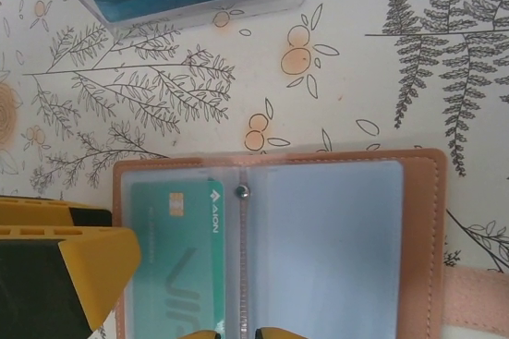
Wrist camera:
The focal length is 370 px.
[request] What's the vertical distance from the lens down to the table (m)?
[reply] around 0.15 meters
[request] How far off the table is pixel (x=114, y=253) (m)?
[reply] around 0.05 meters
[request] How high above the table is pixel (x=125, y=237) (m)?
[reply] around 0.04 meters
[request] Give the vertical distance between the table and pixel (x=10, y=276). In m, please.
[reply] around 0.08 meters
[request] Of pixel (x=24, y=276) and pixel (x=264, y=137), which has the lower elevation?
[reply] pixel (x=264, y=137)
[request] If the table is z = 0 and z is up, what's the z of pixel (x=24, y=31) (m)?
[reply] around 0.00 meters
